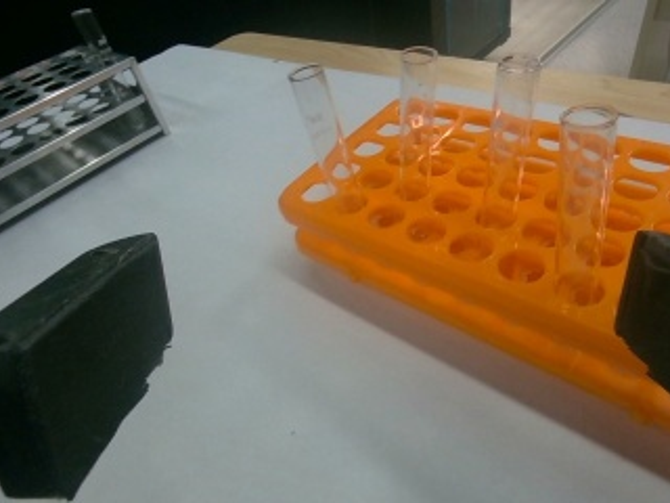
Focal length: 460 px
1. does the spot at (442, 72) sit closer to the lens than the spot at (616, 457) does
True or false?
False
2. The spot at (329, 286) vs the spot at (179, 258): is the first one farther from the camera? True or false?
False
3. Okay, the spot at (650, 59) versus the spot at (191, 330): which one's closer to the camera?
spot at (191, 330)
